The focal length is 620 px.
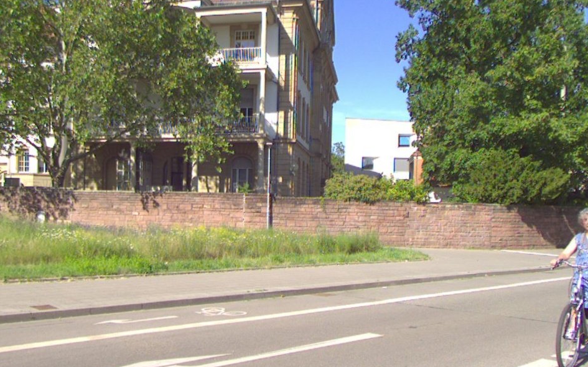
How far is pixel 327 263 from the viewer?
18463mm

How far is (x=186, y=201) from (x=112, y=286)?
61.6ft

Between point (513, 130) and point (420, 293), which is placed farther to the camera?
point (513, 130)

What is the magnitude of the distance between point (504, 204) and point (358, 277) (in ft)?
67.2

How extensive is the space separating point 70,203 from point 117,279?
20.2 meters

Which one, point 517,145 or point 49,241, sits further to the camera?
point 517,145

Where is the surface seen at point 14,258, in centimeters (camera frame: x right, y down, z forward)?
(-632, 162, 1323)

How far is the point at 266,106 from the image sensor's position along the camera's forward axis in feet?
141

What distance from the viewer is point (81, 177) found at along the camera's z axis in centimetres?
4452

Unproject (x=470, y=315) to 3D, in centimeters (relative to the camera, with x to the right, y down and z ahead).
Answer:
(286, 211, 1058)

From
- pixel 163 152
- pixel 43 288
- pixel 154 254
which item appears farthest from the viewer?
pixel 163 152

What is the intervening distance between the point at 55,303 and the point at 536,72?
30.3 meters

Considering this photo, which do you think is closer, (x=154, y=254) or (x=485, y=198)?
(x=154, y=254)

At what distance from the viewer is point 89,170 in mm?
44479

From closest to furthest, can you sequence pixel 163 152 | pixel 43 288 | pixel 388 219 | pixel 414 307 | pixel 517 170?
pixel 43 288, pixel 414 307, pixel 388 219, pixel 517 170, pixel 163 152

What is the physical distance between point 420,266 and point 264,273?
6.11 meters

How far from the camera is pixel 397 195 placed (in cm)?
3145

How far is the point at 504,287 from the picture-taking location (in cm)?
1539

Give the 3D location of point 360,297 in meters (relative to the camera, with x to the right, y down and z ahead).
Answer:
(1.32, 2.24, 12.70)

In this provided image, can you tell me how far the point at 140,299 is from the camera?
408 inches

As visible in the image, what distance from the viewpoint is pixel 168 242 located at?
654 inches

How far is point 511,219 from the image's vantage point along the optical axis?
1344 inches

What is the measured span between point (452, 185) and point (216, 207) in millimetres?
44618
